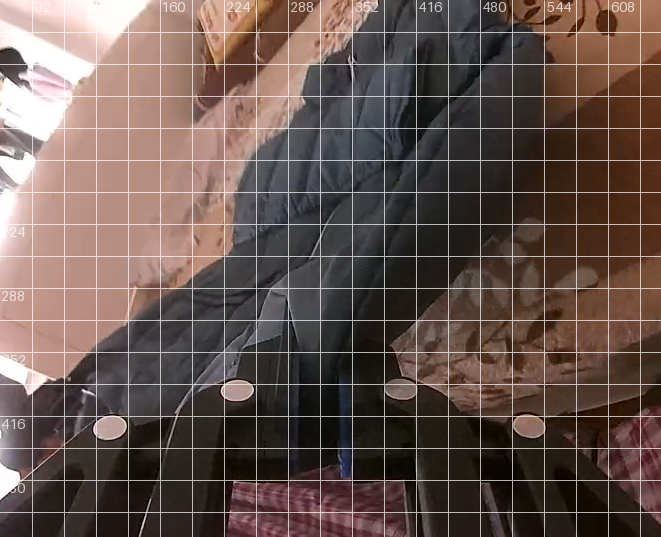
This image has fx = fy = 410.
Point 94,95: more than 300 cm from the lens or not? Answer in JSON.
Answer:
{"answer": false}
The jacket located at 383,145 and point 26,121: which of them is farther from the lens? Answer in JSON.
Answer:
{"answer": "point 26,121"}
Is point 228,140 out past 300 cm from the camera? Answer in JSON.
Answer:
{"answer": false}
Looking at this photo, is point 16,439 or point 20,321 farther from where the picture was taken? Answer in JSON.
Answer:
{"answer": "point 20,321"}
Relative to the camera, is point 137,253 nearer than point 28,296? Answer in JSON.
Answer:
{"answer": false}
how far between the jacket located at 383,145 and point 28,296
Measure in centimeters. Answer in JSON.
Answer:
{"answer_cm": 120.8}
